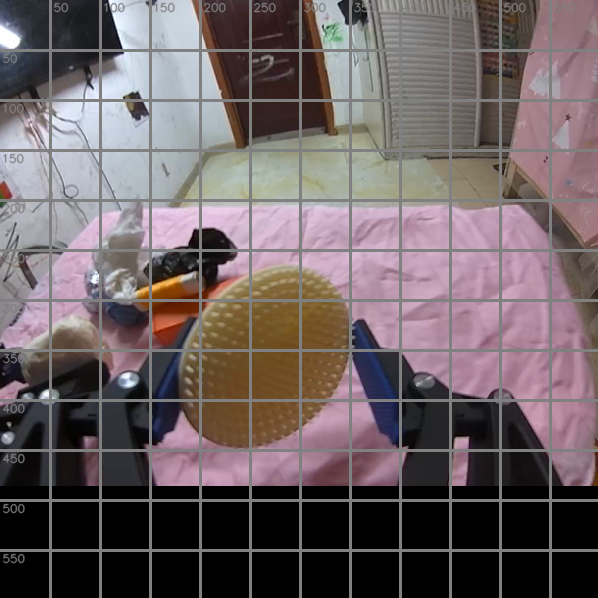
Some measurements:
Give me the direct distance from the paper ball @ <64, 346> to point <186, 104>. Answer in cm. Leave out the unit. 249
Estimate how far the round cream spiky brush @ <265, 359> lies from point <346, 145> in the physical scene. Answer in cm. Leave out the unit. 227
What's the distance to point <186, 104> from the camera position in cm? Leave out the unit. 210
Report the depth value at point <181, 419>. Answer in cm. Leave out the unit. 14
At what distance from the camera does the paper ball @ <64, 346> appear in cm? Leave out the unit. 10
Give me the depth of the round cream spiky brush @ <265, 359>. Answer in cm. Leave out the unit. 9
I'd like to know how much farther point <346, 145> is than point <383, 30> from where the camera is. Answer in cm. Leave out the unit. 87
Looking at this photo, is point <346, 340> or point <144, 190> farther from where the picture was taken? point <144, 190>
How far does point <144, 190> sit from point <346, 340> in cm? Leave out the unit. 170
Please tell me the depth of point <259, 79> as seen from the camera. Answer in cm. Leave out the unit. 210
